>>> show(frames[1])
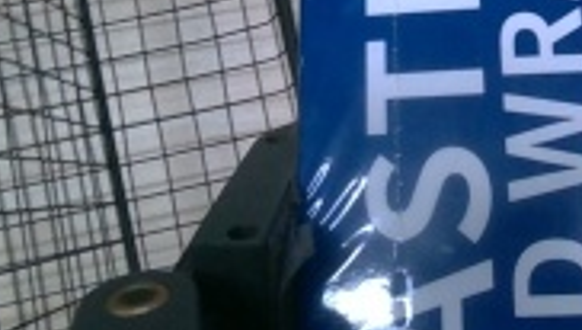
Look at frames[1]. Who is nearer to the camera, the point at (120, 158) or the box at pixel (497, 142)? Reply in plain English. Between the point at (120, 158) and the box at pixel (497, 142), the lens is nearest to the box at pixel (497, 142).
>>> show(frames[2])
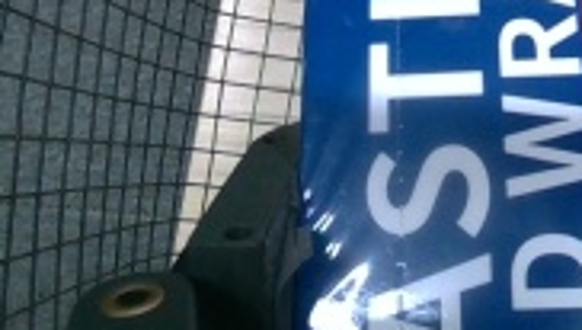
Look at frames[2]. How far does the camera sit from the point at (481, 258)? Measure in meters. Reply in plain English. The point at (481, 258) appears at a camera distance of 0.080 metres.
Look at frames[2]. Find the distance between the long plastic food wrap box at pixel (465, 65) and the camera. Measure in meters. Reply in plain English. The z-distance from the camera to the long plastic food wrap box at pixel (465, 65) is 0.085 metres.
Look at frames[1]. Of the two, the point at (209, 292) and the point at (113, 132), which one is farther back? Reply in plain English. Between the point at (209, 292) and the point at (113, 132), the more distant from the lens is the point at (113, 132).
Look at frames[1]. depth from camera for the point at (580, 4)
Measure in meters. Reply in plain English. In camera coordinates, the point at (580, 4) has a depth of 0.082 metres.
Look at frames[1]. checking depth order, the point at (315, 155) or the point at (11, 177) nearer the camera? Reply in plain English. Comparing the point at (315, 155) with the point at (11, 177), the nearer to the camera is the point at (315, 155).
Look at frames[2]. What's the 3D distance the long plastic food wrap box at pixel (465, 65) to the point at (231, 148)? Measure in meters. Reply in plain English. A straight line from the long plastic food wrap box at pixel (465, 65) to the point at (231, 148) would be 0.222 metres long.
